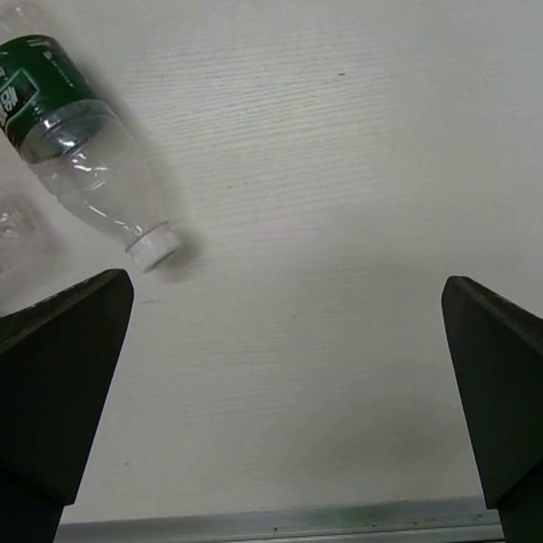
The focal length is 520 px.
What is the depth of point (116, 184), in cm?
34.2
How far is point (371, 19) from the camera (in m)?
0.36
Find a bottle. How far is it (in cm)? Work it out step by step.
Location: (62, 128)
Edge pixels: (12, 145), (89, 88)
Size in the image = √((89 - 12)² + (145 - 88)²) = 96 px
Real size ≈ 5.9 cm
Depth = focal length · real size / size in the image = 520 · 5.9 / 96 = 32.0 cm
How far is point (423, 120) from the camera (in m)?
0.36
